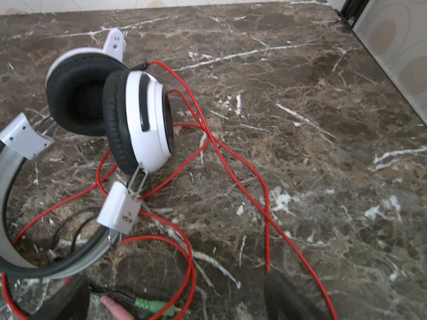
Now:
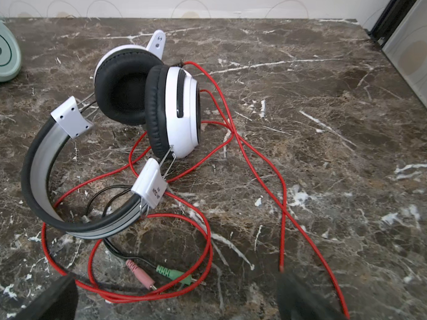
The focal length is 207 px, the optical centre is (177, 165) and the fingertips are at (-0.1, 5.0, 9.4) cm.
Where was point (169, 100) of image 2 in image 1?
[130, 113]
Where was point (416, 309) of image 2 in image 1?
[403, 307]
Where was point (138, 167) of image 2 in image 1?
[108, 185]
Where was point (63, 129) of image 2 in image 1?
[16, 152]
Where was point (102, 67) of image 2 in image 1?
[52, 78]
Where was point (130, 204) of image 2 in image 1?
[99, 235]
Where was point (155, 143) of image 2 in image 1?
[121, 161]
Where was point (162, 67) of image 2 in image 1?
[120, 74]
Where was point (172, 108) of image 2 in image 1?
[135, 121]
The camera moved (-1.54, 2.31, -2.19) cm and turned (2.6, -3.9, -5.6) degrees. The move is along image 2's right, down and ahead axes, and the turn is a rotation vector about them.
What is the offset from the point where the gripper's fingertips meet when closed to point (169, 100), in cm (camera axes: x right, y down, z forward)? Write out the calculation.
Same point in image 1: (130, 113)
Lens distortion: small, but non-square pixels can throw off triangulation
Estimated depth ≈ 20.1 cm
Right of the camera ≈ -0.8 cm
Down from the camera ≈ -5.9 cm
From the fingertips = (right, down, depth) - fingertips = (-0.8, -5.9, 20.1) - (-0.1, 5.0, 9.4) = (-0.7, -10.9, 10.7) cm
Between the fingers? no
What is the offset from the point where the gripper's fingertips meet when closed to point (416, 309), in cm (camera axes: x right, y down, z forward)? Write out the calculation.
Same point in image 1: (403, 307)
Lens distortion: small
Without the rotation = (403, 307) rotated by (-2.6, 3.9, 5.6) degrees = (428, 359)
Shift in y = 359 - 309 = 50 px
Pixels from centre = 359 - 165 = 194 px
Depth = (focal length × move down - pixels from centre × move ahead) / shift = (207 × 2.31 - 194 × (-2.19)) / 50 = (478.17 - (-424.86)) / 50 = 903.03 / 50 = 18.1 cm
Right of the camera ≈ 21.0 cm
Down from the camera ≈ 11.9 cm
From the fingertips = (right, down, depth) - fingertips = (21.0, 11.9, 18.1) - (-0.1, 5.0, 9.4) = (21.1, 6.9, 8.7) cm
Between the fingers? no
